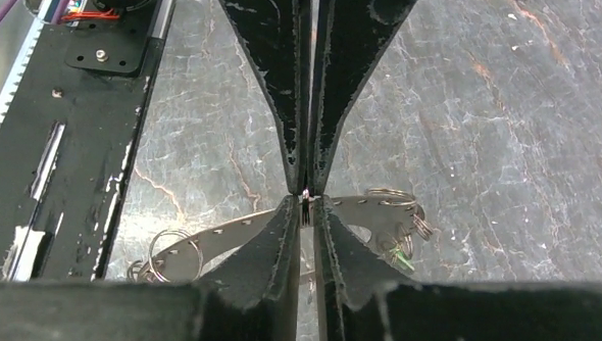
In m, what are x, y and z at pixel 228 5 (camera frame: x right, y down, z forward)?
(-0.015, -0.033, 0.088)

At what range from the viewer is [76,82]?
1.360ft

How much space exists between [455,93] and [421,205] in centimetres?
13.3

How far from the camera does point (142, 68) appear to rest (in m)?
0.429

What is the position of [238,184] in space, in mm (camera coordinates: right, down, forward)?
(-55, 12, 392)

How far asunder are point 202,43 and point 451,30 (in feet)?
0.896

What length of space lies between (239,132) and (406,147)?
0.522 ft

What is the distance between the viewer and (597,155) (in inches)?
17.08

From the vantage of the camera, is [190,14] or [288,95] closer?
[288,95]

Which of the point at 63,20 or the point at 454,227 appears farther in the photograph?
the point at 63,20

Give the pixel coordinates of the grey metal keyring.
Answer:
(361, 211)

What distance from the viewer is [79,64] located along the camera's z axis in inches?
16.38

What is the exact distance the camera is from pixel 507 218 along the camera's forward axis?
399mm

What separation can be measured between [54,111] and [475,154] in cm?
39.5

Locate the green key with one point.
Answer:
[403, 258]

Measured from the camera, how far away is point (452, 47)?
0.474 metres

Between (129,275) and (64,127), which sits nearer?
(129,275)

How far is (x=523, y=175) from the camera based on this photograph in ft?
1.373

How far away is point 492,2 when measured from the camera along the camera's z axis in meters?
0.507
